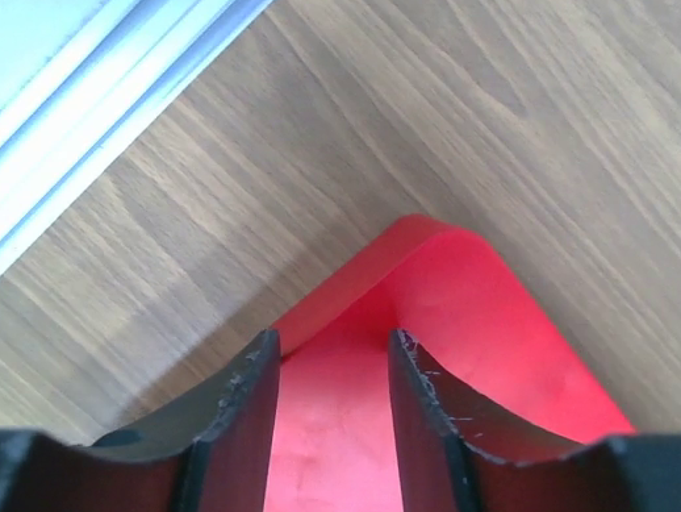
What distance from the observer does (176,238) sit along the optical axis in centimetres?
21.2

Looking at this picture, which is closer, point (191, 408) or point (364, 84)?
point (191, 408)

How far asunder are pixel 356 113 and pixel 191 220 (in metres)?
0.079

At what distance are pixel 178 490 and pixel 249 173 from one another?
0.161m

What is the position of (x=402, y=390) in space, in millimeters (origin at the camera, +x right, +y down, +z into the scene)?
(15, 32, 123)

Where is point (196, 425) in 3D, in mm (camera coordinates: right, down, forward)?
(-23, 27, 80)

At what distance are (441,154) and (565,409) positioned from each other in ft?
0.354

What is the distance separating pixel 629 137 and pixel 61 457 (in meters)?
0.231

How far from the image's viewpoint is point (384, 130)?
0.208 metres

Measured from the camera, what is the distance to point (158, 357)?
0.218 metres

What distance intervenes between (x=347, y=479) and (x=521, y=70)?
0.552 feet

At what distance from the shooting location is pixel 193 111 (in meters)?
0.205

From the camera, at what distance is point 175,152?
0.207 m

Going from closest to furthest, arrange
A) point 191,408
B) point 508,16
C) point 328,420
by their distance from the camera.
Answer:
point 191,408 < point 328,420 < point 508,16

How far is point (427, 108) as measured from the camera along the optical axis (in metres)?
0.207

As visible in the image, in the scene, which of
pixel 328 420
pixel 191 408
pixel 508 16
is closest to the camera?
pixel 191 408

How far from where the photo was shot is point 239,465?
95 millimetres

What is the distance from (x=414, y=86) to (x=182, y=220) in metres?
0.108

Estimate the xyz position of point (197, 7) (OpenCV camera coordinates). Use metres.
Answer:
(-0.058, -0.101, 0.212)

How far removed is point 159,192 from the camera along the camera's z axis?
20.9cm

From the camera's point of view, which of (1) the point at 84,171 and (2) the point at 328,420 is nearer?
(2) the point at 328,420

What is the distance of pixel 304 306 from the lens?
0.205 metres
